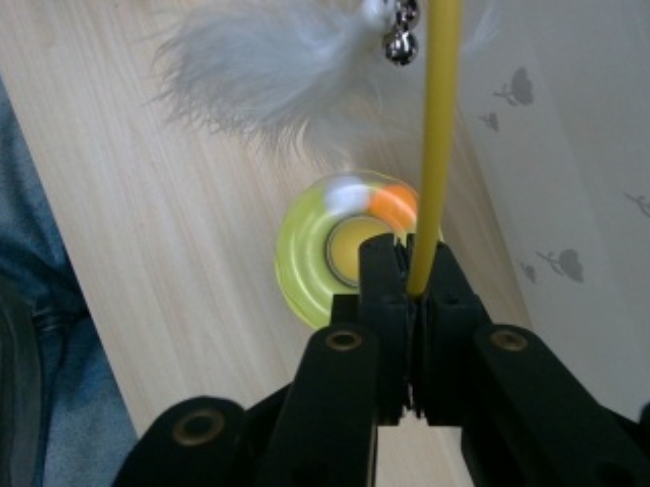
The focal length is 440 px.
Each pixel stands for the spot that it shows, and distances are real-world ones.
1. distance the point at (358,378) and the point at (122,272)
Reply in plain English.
~27.4 centimeters
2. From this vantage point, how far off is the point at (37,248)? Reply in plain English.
I'd estimate 34.2 centimeters.
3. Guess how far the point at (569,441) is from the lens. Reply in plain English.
Around 4.9 centimeters.
